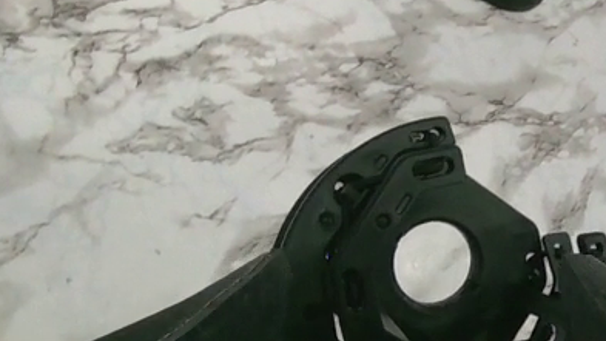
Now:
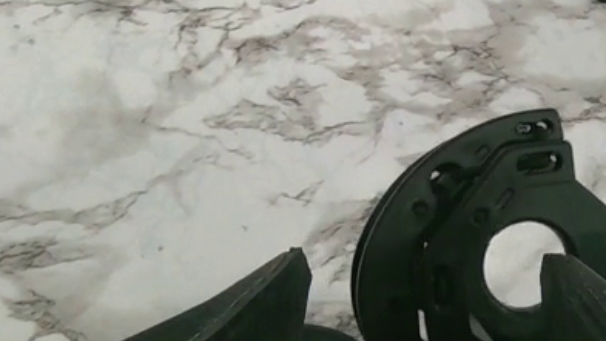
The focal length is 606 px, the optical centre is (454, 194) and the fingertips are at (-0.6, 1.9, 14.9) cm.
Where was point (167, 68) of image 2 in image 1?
[62, 95]
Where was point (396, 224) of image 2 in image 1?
[305, 235]
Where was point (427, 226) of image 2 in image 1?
[335, 234]
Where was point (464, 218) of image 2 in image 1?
[369, 224]
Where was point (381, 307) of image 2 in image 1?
[297, 315]
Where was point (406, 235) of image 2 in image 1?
[315, 245]
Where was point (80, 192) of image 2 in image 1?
out of view
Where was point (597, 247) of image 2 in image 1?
[497, 239]
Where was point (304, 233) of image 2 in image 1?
[221, 252]
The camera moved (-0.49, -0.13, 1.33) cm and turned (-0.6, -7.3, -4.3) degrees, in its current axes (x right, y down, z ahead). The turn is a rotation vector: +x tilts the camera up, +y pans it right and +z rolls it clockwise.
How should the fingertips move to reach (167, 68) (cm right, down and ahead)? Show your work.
In image 1: (62, 95)
Lens distortion: small
With the camera's turn undone = (62, 95) rotated by (0.6, 7.3, 4.3) degrees = (171, 71)
Disparity in x = 171 - 167 = 4 px, too small to triangulate
Estimated depth ≈ 34.5 cm
Right of the camera ≈ -16.5 cm
Down from the camera ≈ -7.2 cm
From the fingertips = (right, down, depth) - fingertips = (-16.5, -7.2, 34.5) - (-0.6, 1.9, 14.9) = (-15.9, -9.1, 19.6) cm
Between the fingers? no
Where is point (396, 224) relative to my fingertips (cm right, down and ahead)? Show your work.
In image 1: (305, 235)
Lens distortion: small, but the shift is too small to rely on once the turn is undone
Estimated depth ≈ 15.6 cm
Right of the camera = (x - centre x) · depth / focal length = (396 - 454) · 15.6 / 606 = -1.5 cm
Down from the camera = (y - centre y) · depth / focal length = (224 - 194) · 15.6 / 606 = 0.8 cm
From the fingertips = (right, down, depth) - fingertips = (-1.5, 0.8, 15.6) - (-0.6, 1.9, 14.9) = (-0.9, -1.1, 0.7) cm
Between the fingers? maybe
